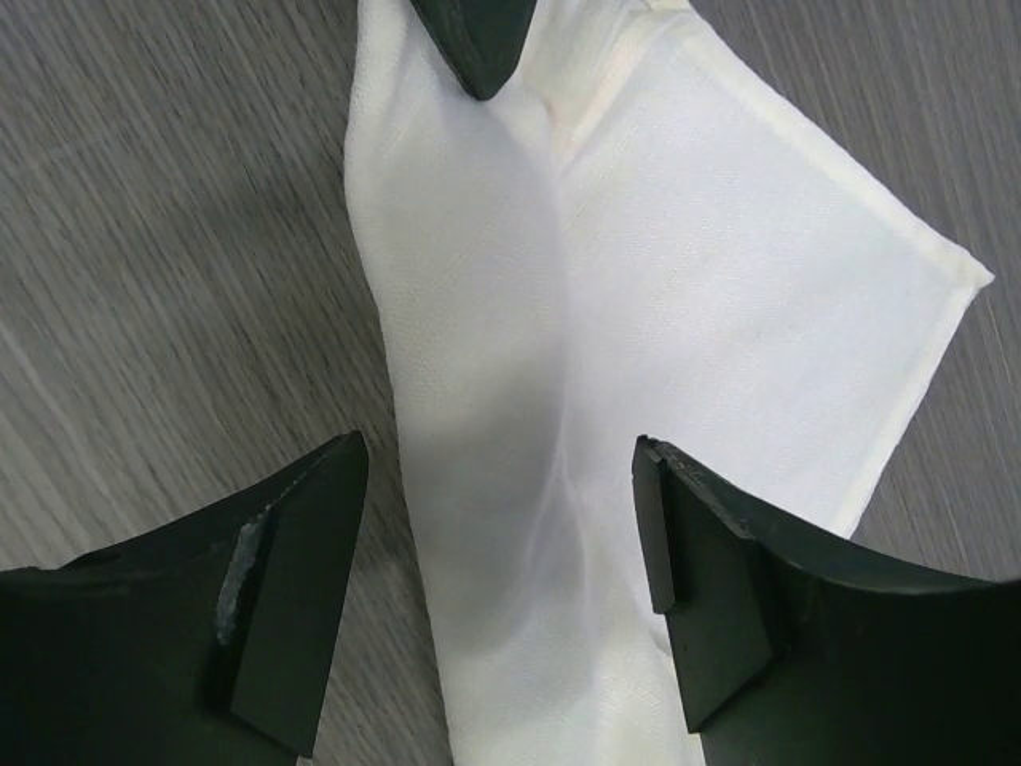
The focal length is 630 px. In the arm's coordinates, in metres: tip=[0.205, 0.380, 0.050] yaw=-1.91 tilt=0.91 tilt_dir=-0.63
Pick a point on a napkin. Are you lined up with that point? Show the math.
Napkin: pixel (734, 272)
Going straight down, the gripper lands at: (474, 446)
Error right in the image ≈ 0.090 m
Error up in the image ≈ 0.053 m
Image right, in the arm's axes = (cos(yaw), sin(yaw)) = (cos(-1.91), sin(-1.91)) = (-0.333, -0.943)
Image up, in the arm's axes = (-sin(yaw), cos(yaw)) = (0.943, -0.333)
Move = error right × image right + error up × image up = 0.090 × (-0.333, -0.943) + 0.053 × (0.943, -0.333) = (0.020, -0.103) m
New position = tip + move = (0.205, 0.380) + (0.020, -0.103) = (0.225, 0.277) m
Length of the move = √(0.020² + (-0.103)²) = 0.105 m
Lined up (within 0.02 m)? 0.105 ≥ 0.02, so no
